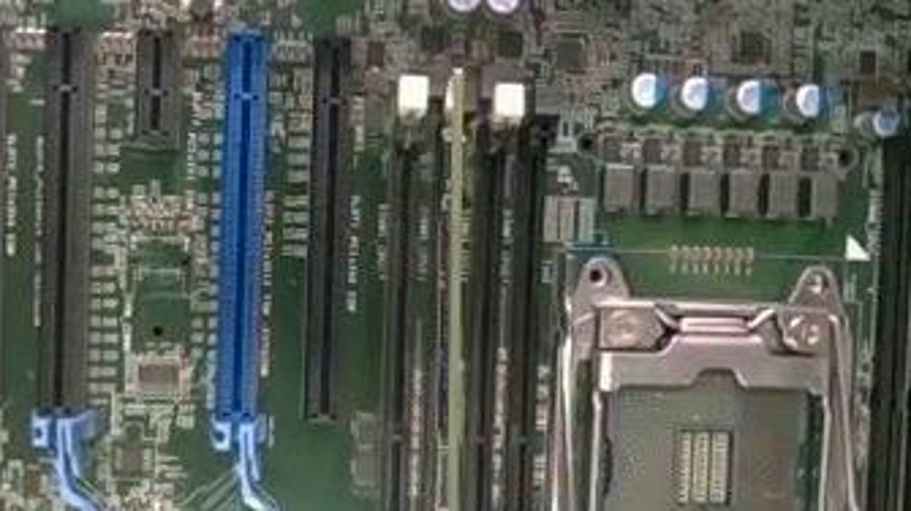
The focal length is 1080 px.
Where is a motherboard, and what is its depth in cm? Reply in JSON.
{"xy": [276, 262], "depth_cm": 26.0}
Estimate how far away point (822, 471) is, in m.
0.27
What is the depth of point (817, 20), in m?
0.27
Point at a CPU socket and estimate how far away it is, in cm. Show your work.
Position in the image: (705, 496)
Endpoints: (550, 462), (849, 462)
Apparent span = 849 - 550 = 299 px
Physical span ≈ 7.8 cm
Depth = focal length × physical span / apparent span = 1080 × 7.8 / 299 = 28.2 cm
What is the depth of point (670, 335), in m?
0.27
